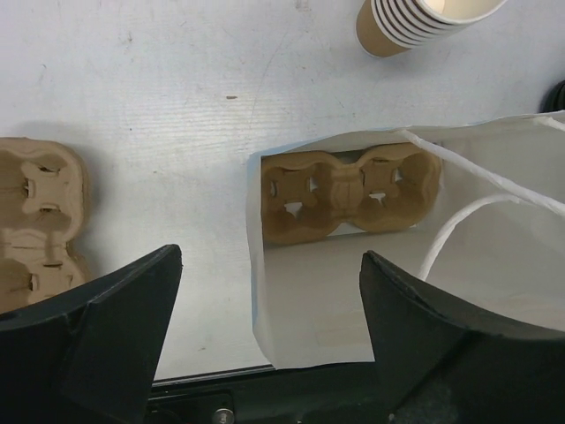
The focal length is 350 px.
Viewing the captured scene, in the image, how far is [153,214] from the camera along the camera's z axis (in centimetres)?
41.5

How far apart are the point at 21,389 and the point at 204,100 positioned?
375mm

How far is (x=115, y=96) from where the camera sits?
15.20 inches

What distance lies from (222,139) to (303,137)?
9.5 cm

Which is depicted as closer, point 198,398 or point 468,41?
point 468,41

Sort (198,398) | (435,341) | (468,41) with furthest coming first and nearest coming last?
(198,398) > (468,41) > (435,341)

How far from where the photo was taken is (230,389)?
46.7cm

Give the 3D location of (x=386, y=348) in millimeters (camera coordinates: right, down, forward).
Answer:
(34, 43, 112)

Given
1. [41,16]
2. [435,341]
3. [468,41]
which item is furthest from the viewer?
[468,41]

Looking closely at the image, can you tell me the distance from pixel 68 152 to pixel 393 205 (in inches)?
14.19

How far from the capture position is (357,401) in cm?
49.2

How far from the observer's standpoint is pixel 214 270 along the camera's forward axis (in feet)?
1.43

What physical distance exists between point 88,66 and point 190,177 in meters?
0.16

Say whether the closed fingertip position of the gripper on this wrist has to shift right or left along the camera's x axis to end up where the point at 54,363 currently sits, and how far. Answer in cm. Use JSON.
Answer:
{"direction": "left", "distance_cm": 4.1}

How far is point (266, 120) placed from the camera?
40.9 cm

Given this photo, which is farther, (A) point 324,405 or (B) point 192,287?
(A) point 324,405

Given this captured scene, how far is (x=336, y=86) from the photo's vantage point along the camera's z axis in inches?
16.15

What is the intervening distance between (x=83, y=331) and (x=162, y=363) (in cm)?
42.2

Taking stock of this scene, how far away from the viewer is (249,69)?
1.300ft

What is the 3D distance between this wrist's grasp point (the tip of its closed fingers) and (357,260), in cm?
21.7

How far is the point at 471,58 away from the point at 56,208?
0.52 metres

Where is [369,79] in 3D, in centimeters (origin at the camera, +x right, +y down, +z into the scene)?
(10.6, -16.2, 41.3)

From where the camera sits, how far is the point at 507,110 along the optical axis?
0.44 metres

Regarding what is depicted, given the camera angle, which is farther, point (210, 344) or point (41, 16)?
point (210, 344)

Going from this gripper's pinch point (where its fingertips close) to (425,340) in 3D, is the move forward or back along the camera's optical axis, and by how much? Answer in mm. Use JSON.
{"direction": "back", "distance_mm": 68}

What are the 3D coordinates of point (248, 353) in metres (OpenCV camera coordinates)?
(-0.043, 0.184, 0.462)

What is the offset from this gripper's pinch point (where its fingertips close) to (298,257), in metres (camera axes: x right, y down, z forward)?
(0.024, 0.026, 0.213)
